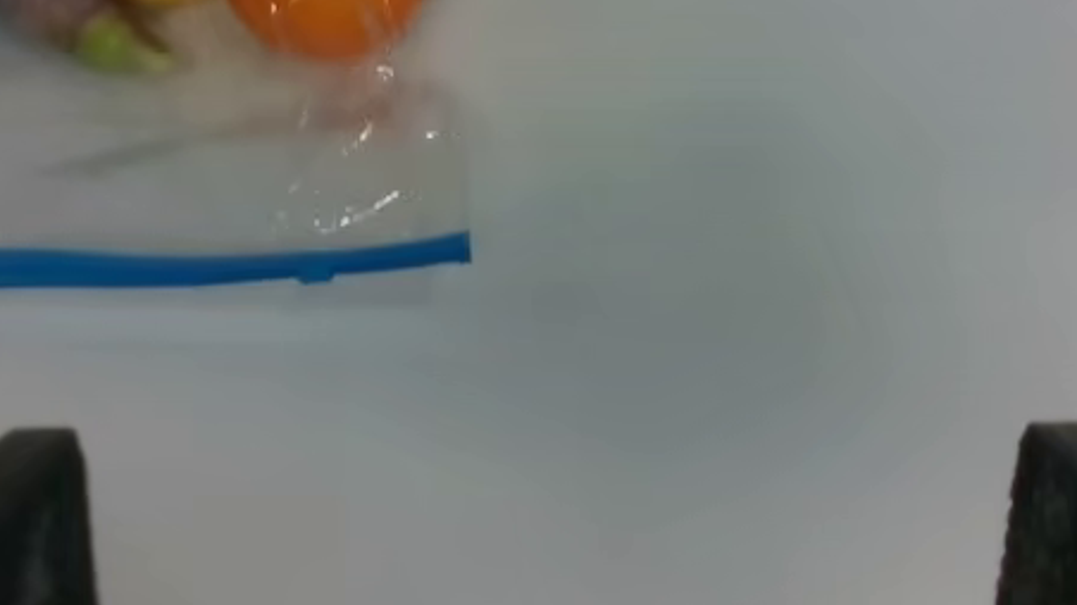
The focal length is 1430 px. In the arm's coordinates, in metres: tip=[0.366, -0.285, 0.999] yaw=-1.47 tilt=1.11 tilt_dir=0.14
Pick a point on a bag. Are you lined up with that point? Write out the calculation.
Bag: at (94, 127)
Going straight down, the gripper lands: below the image
Error right in the image: about -0.167 m
Error up in the image: about 0.297 m
Image right, in the arm's axes = (cos(yaw), sin(yaw)) = (cos(-1.47), sin(-1.47)) = (0.101, -0.995)
Image up, in the arm's axes = (-sin(yaw), cos(yaw)) = (0.995, 0.101)
Move = error right * image right + error up * image up = -0.167 * (0.101, -0.995) + 0.297 * (0.995, 0.101) = (0.279, 0.196) m
Goal = tip + move = (0.366, -0.285) + (0.279, 0.196) = (0.645, -0.089) m
Length of the move = sqrt(0.279^2 + 0.196^2) = 0.341 m
Lined up (within 0.02 m)? 0.341 >= 0.02, so no
